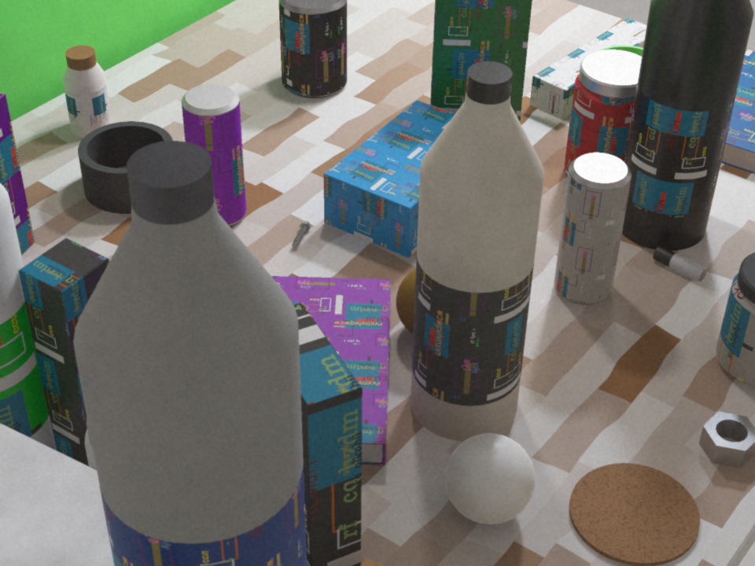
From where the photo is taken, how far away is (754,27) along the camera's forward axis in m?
2.902

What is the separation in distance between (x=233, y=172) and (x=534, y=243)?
37.6cm

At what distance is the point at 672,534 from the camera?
3.099ft

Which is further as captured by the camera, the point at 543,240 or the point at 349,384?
the point at 543,240

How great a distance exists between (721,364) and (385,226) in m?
0.329

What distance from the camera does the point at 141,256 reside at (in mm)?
461

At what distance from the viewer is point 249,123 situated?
1381mm

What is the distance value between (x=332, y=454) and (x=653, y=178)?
0.489m

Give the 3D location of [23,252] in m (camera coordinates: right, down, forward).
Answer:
(-0.332, -0.028, 1.199)

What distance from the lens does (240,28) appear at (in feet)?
5.067

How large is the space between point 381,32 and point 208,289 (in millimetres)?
1122

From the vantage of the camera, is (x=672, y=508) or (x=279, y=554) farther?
(x=672, y=508)

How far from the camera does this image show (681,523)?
3.126 feet

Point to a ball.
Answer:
[490, 479]

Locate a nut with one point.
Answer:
[726, 448]

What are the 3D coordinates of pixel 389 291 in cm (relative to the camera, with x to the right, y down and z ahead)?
(1.1, 0.7, 112.8)

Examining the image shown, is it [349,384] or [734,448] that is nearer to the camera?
[349,384]

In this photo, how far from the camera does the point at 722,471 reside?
0.999 meters

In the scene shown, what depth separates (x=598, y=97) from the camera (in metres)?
1.224
